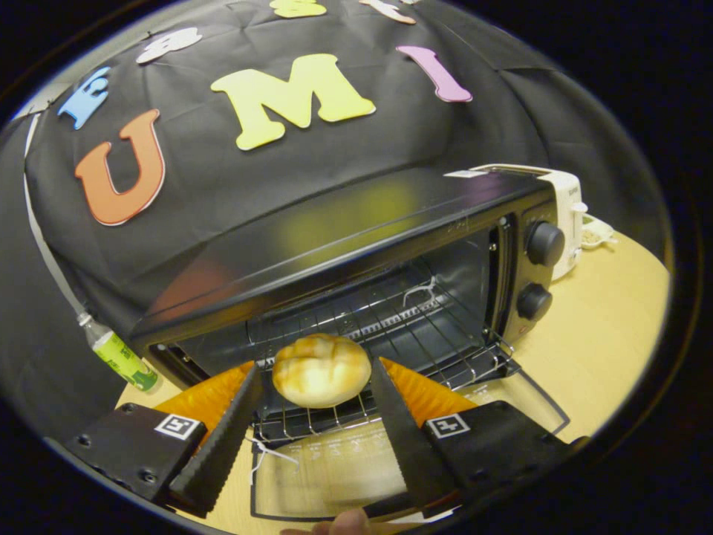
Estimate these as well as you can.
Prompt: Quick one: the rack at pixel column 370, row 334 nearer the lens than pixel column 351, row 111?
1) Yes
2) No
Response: 1)

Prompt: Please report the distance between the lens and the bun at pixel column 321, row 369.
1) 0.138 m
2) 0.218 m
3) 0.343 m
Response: 1)

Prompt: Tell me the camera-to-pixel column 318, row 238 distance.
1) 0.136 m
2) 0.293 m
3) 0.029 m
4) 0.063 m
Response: 1)

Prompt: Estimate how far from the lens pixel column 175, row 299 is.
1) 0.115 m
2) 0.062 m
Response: 1)

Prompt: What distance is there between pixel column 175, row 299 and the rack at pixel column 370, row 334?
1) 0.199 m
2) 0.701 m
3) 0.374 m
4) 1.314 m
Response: 1)

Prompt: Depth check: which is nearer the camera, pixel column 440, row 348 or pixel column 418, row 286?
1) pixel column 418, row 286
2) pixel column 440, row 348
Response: 2)

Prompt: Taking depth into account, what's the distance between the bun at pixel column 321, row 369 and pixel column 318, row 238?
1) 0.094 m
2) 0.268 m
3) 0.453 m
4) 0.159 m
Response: 1)

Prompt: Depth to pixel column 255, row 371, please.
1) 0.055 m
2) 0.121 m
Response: 2)

